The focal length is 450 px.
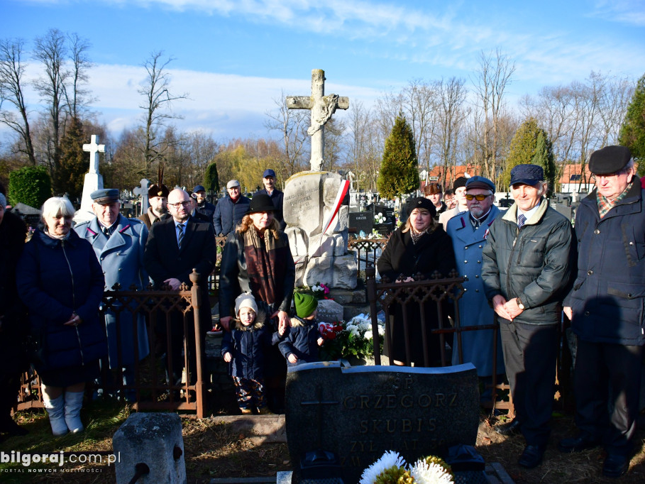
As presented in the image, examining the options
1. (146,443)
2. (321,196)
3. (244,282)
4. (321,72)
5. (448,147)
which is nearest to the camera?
(146,443)

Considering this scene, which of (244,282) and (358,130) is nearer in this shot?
(244,282)

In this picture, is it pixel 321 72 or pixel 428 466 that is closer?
pixel 428 466

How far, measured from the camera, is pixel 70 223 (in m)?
3.35

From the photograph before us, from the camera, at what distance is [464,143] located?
37959 mm

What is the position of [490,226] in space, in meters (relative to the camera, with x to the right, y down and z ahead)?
(1.25, -0.11, 3.37)

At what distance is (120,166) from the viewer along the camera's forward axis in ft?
121

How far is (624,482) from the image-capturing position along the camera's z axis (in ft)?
9.32

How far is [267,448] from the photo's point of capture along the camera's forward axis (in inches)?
130

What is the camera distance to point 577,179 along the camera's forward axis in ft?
161

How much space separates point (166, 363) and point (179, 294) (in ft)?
3.73

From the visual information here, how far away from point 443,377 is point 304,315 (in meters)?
1.48

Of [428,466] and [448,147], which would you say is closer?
[428,466]

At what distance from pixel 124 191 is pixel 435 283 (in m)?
45.8

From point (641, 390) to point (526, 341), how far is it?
3.61 ft

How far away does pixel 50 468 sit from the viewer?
3.00 metres

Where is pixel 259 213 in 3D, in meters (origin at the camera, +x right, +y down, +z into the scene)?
(-0.52, -0.24, 3.73)

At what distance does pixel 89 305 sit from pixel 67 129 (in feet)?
110

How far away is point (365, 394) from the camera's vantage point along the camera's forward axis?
8.28 ft

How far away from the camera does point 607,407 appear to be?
3098 mm

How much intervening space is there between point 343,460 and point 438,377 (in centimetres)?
70

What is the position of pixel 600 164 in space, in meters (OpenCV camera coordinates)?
(1.75, -0.49, 2.87)

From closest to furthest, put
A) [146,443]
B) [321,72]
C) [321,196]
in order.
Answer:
[146,443] → [321,196] → [321,72]
